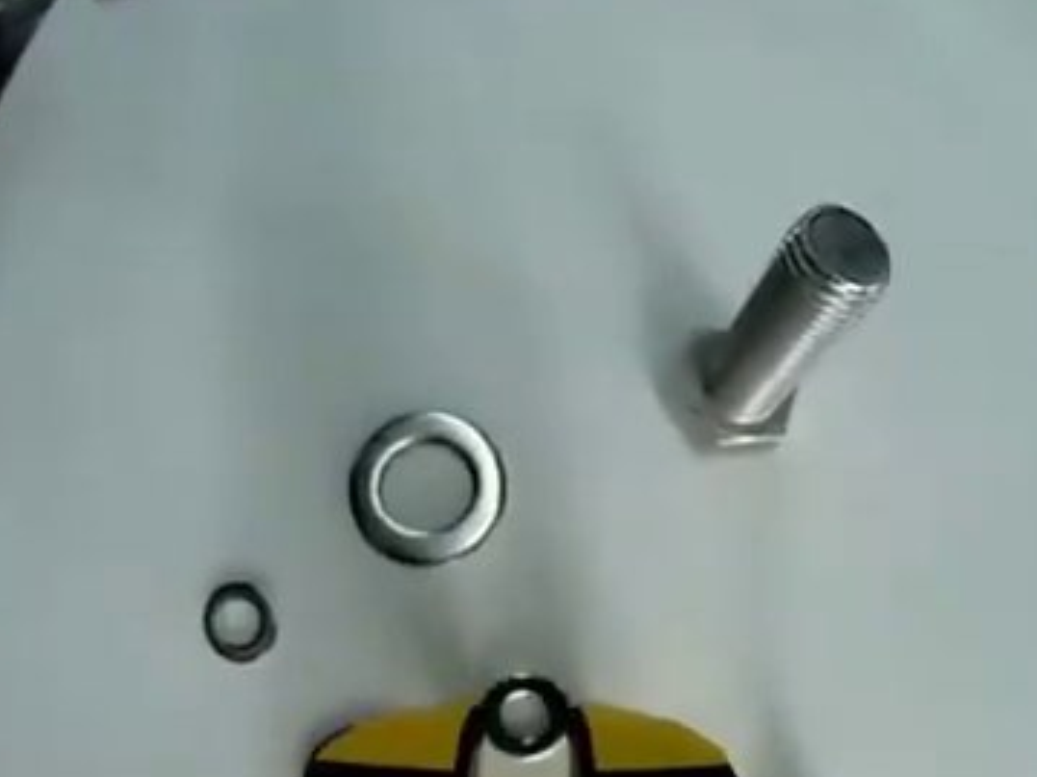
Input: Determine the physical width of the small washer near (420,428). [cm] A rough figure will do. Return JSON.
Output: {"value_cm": 4}
